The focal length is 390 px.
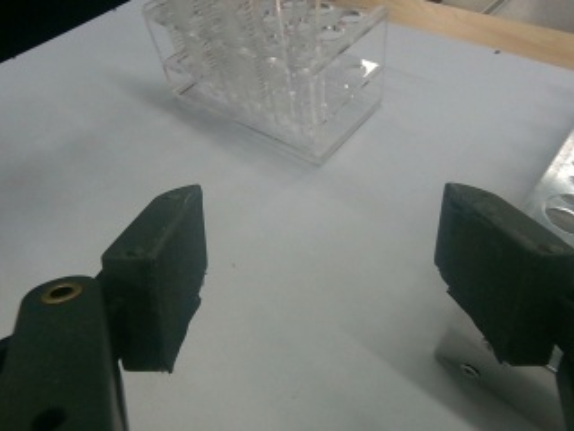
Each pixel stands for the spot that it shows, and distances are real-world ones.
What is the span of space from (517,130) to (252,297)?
21.3 centimetres

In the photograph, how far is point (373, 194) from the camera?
0.798 ft

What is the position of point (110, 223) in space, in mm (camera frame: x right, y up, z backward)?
(-113, -5, -251)

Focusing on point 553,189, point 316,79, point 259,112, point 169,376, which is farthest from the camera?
point 259,112

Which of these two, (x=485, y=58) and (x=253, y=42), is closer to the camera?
(x=253, y=42)

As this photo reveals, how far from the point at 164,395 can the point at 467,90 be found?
0.954ft

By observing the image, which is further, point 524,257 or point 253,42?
point 253,42

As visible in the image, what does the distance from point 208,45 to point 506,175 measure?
0.691 ft

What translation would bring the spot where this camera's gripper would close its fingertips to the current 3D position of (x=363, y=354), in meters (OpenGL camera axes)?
(0.025, -0.059, -0.070)

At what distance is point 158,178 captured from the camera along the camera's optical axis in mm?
273

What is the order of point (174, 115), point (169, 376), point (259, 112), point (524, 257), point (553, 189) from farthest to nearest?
point (174, 115), point (259, 112), point (169, 376), point (553, 189), point (524, 257)

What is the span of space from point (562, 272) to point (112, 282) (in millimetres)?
81

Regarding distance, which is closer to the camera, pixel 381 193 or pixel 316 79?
pixel 316 79

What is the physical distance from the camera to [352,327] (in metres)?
0.191

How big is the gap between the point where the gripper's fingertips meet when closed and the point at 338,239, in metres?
0.115

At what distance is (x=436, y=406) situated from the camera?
0.166 metres

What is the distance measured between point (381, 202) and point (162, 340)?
0.187 metres

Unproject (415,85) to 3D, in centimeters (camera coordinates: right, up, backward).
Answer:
(10.3, 10.4, -30.9)

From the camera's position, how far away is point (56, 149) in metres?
0.305

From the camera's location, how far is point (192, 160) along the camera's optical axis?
281 millimetres

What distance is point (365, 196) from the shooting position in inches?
9.58

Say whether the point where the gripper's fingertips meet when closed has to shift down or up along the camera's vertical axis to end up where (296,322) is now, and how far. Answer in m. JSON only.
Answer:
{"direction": "down", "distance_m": 0.047}

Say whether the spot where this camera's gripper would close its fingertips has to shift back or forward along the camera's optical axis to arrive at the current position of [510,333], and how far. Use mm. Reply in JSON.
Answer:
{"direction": "back", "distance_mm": 38}

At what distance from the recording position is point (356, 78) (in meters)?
0.260

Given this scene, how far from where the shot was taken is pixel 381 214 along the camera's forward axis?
0.233 m

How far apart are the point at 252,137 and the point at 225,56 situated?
0.059m

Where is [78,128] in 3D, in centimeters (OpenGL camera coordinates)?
(-17.0, 7.1, -31.9)
